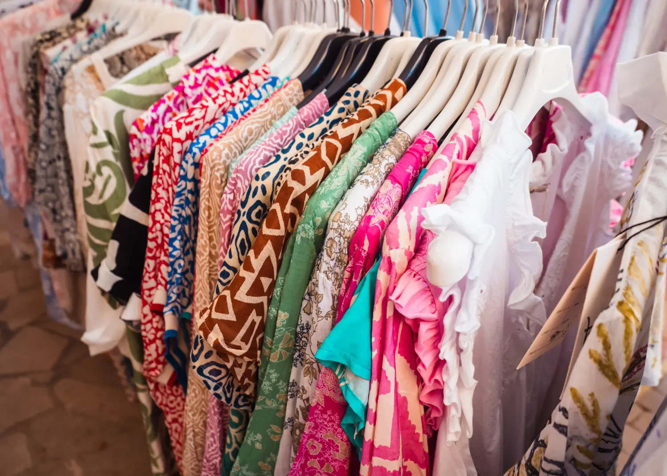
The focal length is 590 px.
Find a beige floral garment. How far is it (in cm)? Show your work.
Pixel: (328, 292)
Edges: (275, 473), (397, 129)
Apparent size = √((397 - 275)² + (473 - 129)²) = 365 px
Actual size ≈ 61.1 cm
Depth = focal length · actual size / apparent size = 590 · 61.1 / 365 = 98.8 cm
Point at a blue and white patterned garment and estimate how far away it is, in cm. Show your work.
Pixel: (190, 205)
Edges: (168, 361), (272, 77)
Apparent size = √((272 - 168)² + (361 - 77)²) = 302 px
Actual size ≈ 63.4 cm
Depth = focal length · actual size / apparent size = 590 · 63.4 / 302 = 123.9 cm
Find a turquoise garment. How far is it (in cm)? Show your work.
Pixel: (355, 353)
Edges: (359, 457), (425, 169)
Apparent size = √((425 - 359)² + (457 - 169)²) = 295 px
Actual size ≈ 45.6 cm
Depth = focal length · actual size / apparent size = 590 · 45.6 / 295 = 91.2 cm
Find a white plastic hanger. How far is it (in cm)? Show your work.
Pixel: (154, 29)
Edges: (103, 52), (187, 10)
Apparent size = √((187 - 103)² + (52 - 10)²) = 94 px
Actual size ≈ 26.0 cm
Depth = focal length · actual size / apparent size = 590 · 26.0 / 94 = 163.2 cm
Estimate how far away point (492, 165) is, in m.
0.90
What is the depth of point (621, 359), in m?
0.72
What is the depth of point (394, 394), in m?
0.91
